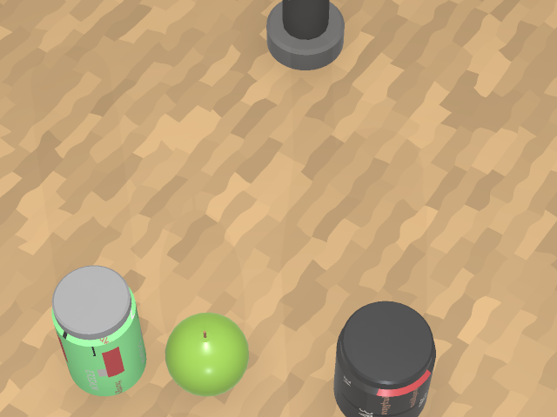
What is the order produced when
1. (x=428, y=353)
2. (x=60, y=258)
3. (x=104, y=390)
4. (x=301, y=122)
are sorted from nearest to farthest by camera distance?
1. (x=428, y=353)
2. (x=104, y=390)
3. (x=60, y=258)
4. (x=301, y=122)

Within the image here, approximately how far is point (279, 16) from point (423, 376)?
0.482 m

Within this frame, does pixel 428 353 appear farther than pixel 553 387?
No

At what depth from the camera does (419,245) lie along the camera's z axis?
4.328 ft

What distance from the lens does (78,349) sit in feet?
3.755

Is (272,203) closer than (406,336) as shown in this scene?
No

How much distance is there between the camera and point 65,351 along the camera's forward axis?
1171mm

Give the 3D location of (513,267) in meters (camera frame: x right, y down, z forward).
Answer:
(0.237, 0.059, 1.305)

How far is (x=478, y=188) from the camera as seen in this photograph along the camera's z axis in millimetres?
1356

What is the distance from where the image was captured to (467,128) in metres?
1.397

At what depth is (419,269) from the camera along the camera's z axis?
1.304 meters

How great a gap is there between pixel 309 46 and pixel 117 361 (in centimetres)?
43.6

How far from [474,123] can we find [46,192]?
462mm

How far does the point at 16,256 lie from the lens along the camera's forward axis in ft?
4.311

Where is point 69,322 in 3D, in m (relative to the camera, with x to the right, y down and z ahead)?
(-0.182, 0.099, 1.126)

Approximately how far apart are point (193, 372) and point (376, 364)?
0.557ft

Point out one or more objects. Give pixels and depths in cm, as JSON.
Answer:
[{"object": "jar", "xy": [99, 330], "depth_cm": 112.2}]

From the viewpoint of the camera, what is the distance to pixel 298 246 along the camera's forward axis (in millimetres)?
1319
